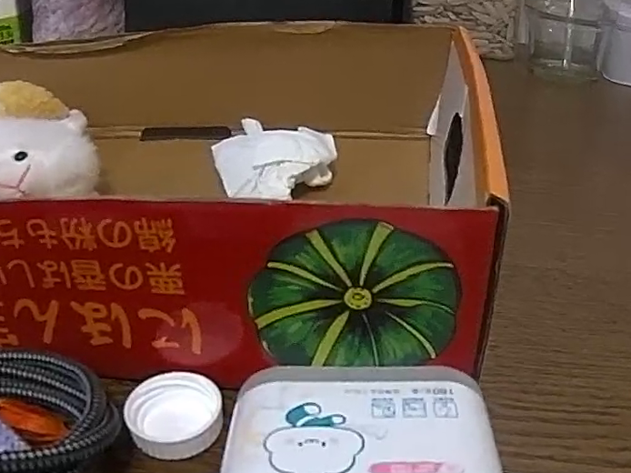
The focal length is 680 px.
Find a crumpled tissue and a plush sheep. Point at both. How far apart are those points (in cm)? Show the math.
Crumpled tissue: at (273, 159), depth ≈ 31.4 cm
Plush sheep: at (5, 145), depth ≈ 27.8 cm
Difference across the image ≈ 12.6 cm
Depth difference = 31.4 − 27.8 = 3.6 cm
Straight-line distance = √(difference across the image² + depth difference²) = √(12.6² + 3.6²) = 13.1 cm
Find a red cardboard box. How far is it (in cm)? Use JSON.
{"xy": [109, 291], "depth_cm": 19.5}
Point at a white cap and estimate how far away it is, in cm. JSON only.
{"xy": [173, 414], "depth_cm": 19.7}
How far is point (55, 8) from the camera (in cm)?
57.1
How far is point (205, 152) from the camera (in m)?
0.37
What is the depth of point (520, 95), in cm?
48.4
